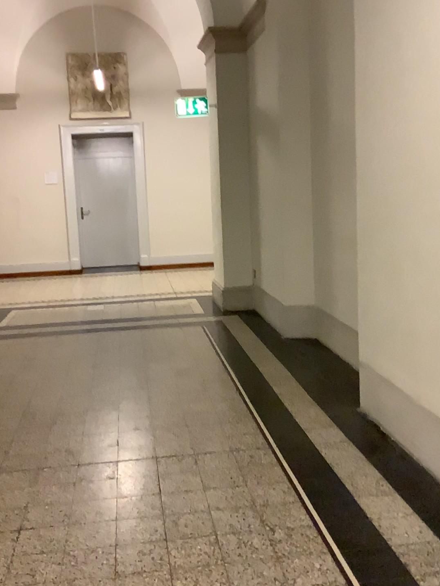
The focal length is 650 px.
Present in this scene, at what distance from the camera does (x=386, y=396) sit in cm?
370

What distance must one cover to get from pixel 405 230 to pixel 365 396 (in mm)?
1105

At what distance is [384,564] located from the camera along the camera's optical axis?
243 cm

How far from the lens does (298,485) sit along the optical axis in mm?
3050

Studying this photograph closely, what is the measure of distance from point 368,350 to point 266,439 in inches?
33.1

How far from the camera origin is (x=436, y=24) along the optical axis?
2771 mm

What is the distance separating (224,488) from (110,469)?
0.60 meters

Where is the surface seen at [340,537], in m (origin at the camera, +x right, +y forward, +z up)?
(0.46, 2.61, -0.94)

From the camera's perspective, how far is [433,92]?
9.36 feet

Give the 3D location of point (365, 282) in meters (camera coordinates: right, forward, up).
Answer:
(0.84, 3.84, 0.06)

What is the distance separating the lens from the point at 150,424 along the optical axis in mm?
3840

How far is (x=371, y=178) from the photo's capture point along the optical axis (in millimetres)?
3674

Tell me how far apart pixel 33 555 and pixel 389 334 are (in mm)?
2117

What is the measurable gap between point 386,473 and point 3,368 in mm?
3056

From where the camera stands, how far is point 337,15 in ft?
15.3

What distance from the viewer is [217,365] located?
494 centimetres

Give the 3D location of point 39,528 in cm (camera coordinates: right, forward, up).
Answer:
(-74, 273, -97)
